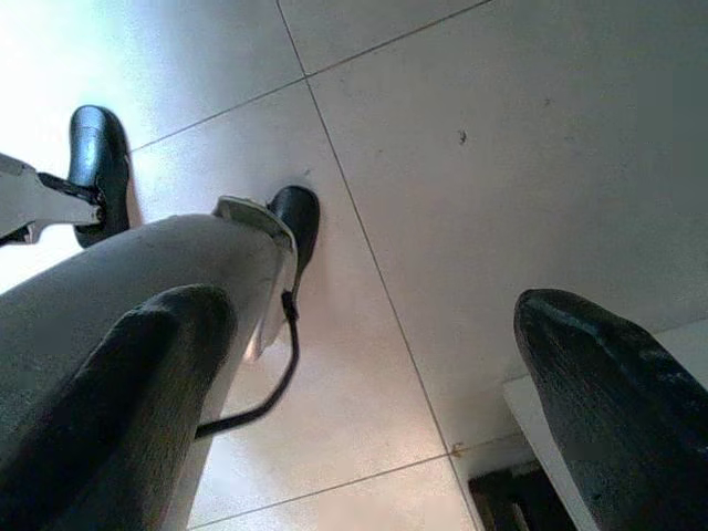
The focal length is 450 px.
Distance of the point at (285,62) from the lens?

roughly 55.7 cm

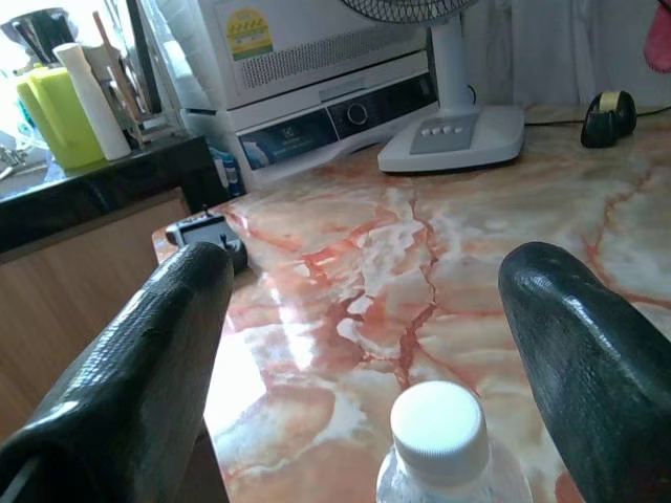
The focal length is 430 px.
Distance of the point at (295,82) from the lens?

roughly 97.6 cm

